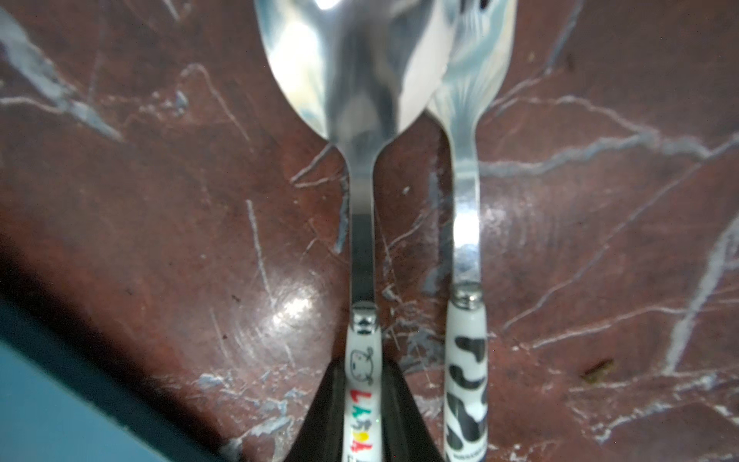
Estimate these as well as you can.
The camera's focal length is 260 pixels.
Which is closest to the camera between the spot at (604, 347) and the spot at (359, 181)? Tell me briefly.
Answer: The spot at (359, 181) is nearer.
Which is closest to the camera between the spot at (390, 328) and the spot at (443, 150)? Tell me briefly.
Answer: The spot at (443, 150) is nearer.
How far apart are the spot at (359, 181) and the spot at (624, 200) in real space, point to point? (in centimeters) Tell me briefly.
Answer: 7.1 cm or so.
